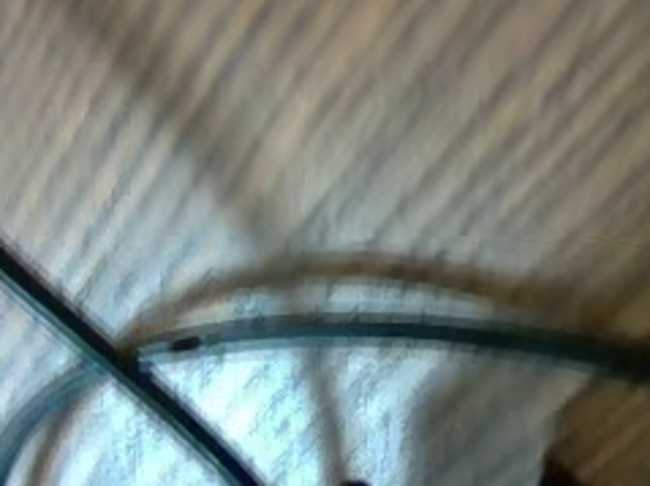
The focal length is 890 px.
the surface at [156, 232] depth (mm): 110
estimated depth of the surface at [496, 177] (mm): 88
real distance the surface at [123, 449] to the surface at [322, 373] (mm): 34
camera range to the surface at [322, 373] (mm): 105
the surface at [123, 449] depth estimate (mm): 123
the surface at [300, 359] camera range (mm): 106
